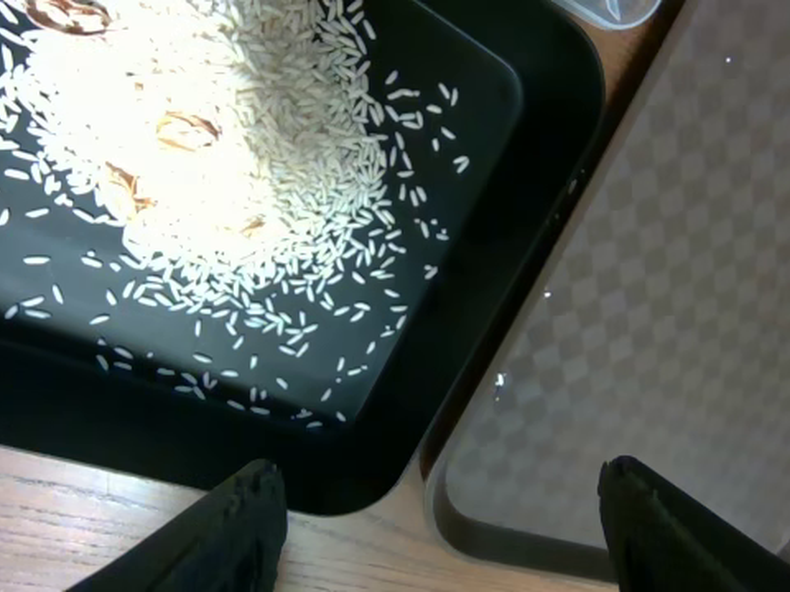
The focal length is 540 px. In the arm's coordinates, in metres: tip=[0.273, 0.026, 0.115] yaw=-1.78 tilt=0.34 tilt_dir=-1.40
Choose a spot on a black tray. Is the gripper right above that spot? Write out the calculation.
Black tray: pixel (12, 388)
Spot straight below the gripper: (337, 283)
Offset right in the picture ≈ -0.108 m
Offset up in the picture ≈ -0.022 m
Picture right, in the arm's axes = (cos(yaw), sin(yaw)) = (cos(-1.78), sin(-1.78)) = (-0.208, -0.978)
Picture up, in the arm's axes = (-sin(yaw), cos(yaw)) = (0.978, -0.208)
Move = offset right × picture right + offset up × picture up = -0.108 × (-0.208, -0.978) + (-0.022) × (0.978, -0.208) = (0.001, 0.110) m
Target = tip + move = (0.273, 0.026) + (0.001, 0.110) = (0.274, 0.136) m
Length of the move = √(0.001² + 0.110²) = 0.110 m
Lined up (within 0.02 m)? 0.110 ≥ 0.02, so no
